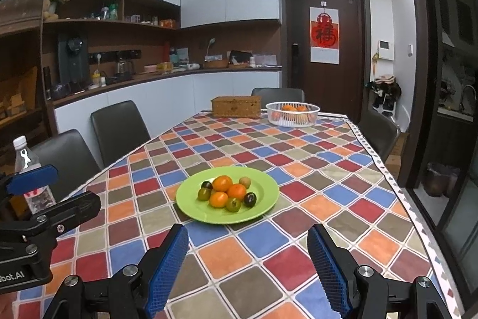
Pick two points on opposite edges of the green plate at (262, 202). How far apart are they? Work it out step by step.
True span ≈ 21.8 cm
Edges: (175, 198), (279, 192)
Span in the image = √((279 − 175)² + (198 − 192)²) = 104 px
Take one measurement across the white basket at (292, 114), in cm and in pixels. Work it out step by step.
True span ≈ 22.8 cm
Edges: (267, 113), (317, 116)
Span in the image = √((317 − 267)² + (116 − 113)²) = 50 px
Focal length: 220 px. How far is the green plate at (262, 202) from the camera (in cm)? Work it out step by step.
Distance from the camera = focal length × true span / span in the image = 220 × 21.8 / 104 = 46.1 cm
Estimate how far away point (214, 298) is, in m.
0.253
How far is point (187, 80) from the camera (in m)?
1.975
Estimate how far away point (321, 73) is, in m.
2.231
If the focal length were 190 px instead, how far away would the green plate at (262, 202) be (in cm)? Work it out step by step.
Distance from the camera = focal length × true span / span in the image = 190 × 21.8 / 104 = 39.8 cm
